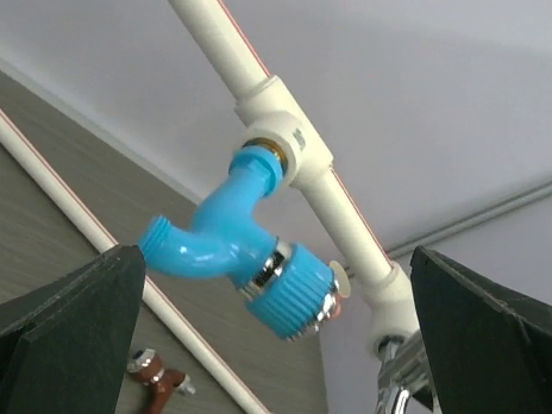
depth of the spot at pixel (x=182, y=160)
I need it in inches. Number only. 32.2
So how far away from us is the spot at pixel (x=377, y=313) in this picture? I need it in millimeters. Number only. 308
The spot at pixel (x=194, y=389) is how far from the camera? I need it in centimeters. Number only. 63.1
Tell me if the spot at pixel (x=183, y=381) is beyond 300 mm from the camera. Yes
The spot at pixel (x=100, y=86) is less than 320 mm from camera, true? No
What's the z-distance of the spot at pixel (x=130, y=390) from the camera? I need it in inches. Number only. 22.5
